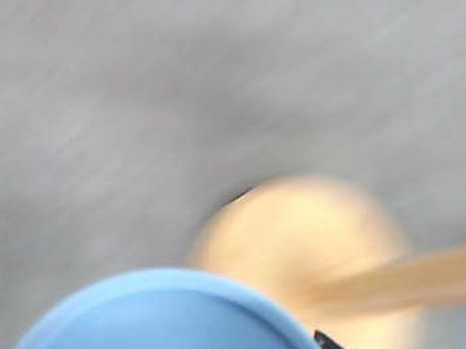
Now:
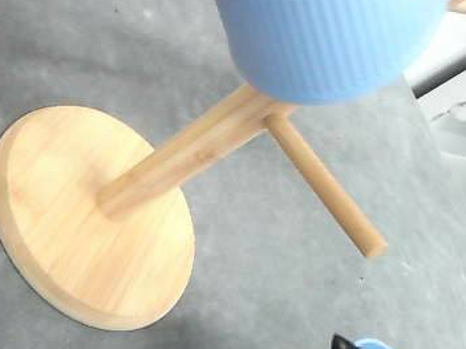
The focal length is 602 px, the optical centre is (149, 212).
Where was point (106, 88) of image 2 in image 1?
[302, 161]
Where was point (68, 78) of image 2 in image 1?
[261, 159]
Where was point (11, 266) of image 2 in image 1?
out of view
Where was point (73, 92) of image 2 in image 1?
[265, 175]
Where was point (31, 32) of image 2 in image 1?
[225, 112]
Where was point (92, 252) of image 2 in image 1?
out of view
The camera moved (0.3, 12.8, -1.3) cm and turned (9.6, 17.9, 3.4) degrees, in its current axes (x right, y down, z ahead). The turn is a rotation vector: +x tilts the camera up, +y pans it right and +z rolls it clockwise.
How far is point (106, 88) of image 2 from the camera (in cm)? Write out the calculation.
Same point in image 1: (302, 161)
Lens distortion: small
With the camera's turn undone = (302, 161) rotated by (-9.6, -17.9, -3.4) degrees = (110, 260)
Parallax in y = 260 - 88 = 172 px
Pixels from centre = 260 - 212 = 48 px
Depth = (focal length · move down - pixels from centre · move ahead) / parallax = (602 · 12.8 - 48 · (-1.3)) / 172 = (7705.6 - (-62.4)) / 172 = 7768 / 172 = 45.2 cm
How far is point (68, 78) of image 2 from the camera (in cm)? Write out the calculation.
Same point in image 1: (261, 159)
Lens distortion: small
With the camera's turn undone = (261, 159) rotated by (-9.6, -17.9, -3.4) degrees = (71, 260)
Parallax in y = 260 - 78 = 182 px
Pixels from centre = 260 - 212 = 48 px
Depth = (focal length · move down - pixels from centre · move ahead) / parallax = (602 · 12.8 - 48 · (-1.3)) / 182 = (7705.6 - (-62.4)) / 182 = 7768 / 182 = 42.7 cm
